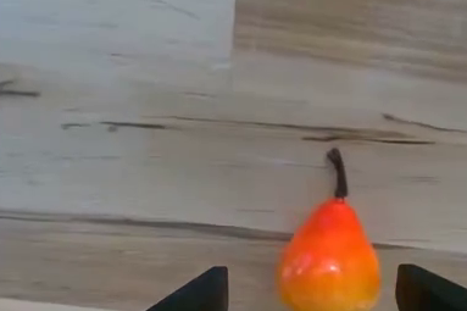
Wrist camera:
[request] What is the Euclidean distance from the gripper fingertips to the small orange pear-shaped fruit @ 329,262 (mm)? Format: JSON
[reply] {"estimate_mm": 5}
